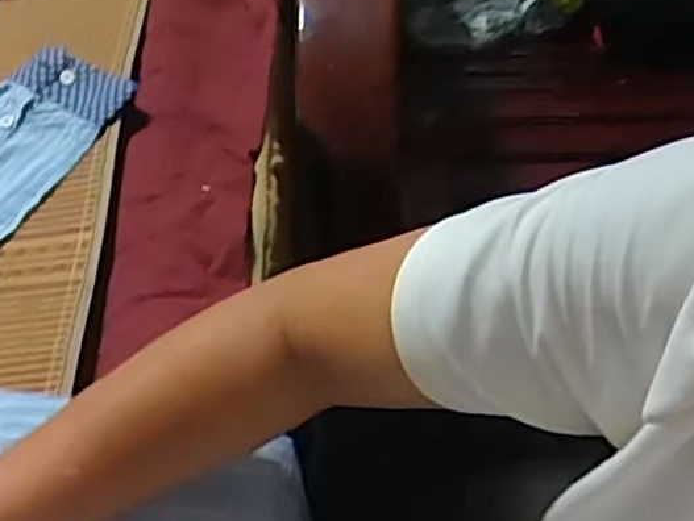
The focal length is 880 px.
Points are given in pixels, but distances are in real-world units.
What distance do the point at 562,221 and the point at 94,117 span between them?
0.435 meters

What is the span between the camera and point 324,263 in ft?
1.516

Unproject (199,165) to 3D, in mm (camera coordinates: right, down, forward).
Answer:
(-111, -72, 659)

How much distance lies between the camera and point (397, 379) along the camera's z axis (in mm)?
425

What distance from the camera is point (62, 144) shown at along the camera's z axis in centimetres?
65.9

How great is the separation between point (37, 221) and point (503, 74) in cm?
51.4

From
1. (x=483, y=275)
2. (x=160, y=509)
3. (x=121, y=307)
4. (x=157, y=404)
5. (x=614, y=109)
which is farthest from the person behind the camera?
(x=614, y=109)

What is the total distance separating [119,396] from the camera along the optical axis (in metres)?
0.449

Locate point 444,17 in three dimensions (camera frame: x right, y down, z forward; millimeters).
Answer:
(106, -263, 951)

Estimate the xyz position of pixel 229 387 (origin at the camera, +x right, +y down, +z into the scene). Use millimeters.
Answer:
(-59, 63, 442)

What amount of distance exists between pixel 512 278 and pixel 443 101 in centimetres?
56.1

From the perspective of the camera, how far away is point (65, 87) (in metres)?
0.688

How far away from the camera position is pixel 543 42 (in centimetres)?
95.1

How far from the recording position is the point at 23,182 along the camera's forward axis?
25.41 inches

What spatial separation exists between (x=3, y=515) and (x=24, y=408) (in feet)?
0.298

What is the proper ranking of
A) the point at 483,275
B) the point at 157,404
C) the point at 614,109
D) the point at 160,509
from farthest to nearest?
the point at 614,109, the point at 160,509, the point at 157,404, the point at 483,275

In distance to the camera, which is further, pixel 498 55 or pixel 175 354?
pixel 498 55

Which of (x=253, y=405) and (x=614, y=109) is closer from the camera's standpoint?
(x=253, y=405)

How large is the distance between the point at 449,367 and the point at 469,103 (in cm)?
55.6

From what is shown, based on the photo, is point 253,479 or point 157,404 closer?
point 157,404

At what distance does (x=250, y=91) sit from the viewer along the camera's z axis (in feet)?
2.351

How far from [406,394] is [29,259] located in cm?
31.6

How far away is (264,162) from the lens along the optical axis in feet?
2.211
